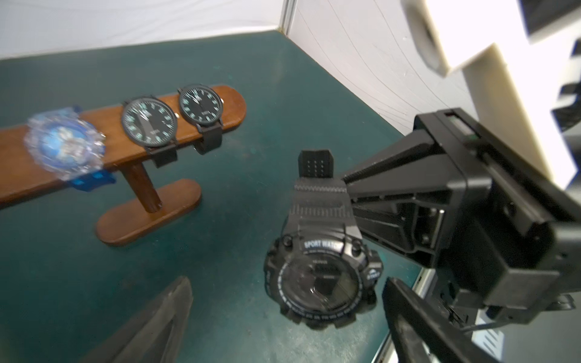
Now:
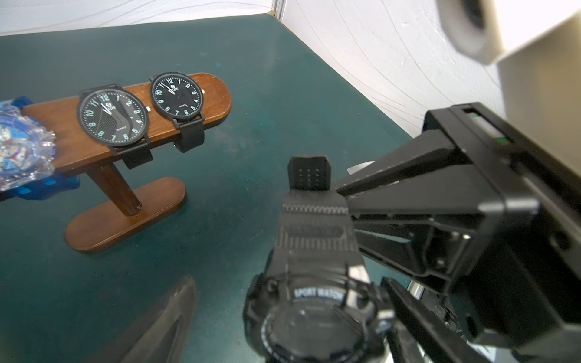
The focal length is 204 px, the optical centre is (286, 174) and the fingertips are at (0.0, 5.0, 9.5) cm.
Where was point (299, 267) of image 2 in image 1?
[308, 227]
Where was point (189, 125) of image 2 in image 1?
[210, 130]
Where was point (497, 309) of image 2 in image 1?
[469, 272]
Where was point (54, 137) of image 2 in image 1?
[103, 138]
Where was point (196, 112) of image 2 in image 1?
[216, 118]
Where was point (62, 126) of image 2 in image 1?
[108, 129]
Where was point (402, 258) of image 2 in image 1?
[395, 238]
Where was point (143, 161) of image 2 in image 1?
[168, 161]
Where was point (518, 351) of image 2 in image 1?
[485, 304]
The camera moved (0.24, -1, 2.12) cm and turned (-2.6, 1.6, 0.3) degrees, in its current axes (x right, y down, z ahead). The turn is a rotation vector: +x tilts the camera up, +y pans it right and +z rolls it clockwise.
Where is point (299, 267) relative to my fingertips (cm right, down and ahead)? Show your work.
Match in image 1: (308, 227)
Lens distortion: small
Without the rotation = (308, 227) rotated by (2.6, -1.6, -0.3) degrees = (302, 217)
Parallax in y = 217 − 267 = -50 px
Pixels from centre = 217 − 174 = 43 px
Depth = (focal length × move down − pixels from centre × move ahead) ÷ parallax = (204 × (-1) − 43 × 2.12) ÷ (-50) = (-204 − 91.16) ÷ (-50) = -295.16 ÷ (-50) = 5.9 cm
Right of the camera ≈ 0.4 cm
Down from the camera ≈ 2.5 cm
From the fingertips = (right, down, depth) − fingertips = (0.4, 2.5, 5.9) − (0.0, 5.0, 9.5) = (0.4, -2.5, -3.6) cm
Between the fingers? no
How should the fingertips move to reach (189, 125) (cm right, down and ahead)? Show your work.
Match in image 1: (210, 130)
Lens distortion: small
Without the rotation = (210, 130) rotated by (2.6, -1.6, -0.3) degrees = (202, 120)
Parallax in x = 202 − 189 = 13 px
Pixels from centre = 202 − 286 = -84 px
Depth = (focal length × move right − pixels from centre × move ahead) ÷ parallax = (204 × 0.24 − (-84) × 2.12) ÷ 13 = (48.96 − (-178.08)) ÷ 13 = 227.04 ÷ 13 = 17.5 cm
Right of the camera ≈ -8.4 cm
Down from the camera ≈ -3.9 cm
From the fingertips = (right, down, depth) − fingertips = (-8.4, -3.9, 17.5) − (0.0, 5.0, 9.5) = (-8.4, -8.9, 8.0) cm
Between the fingers? no
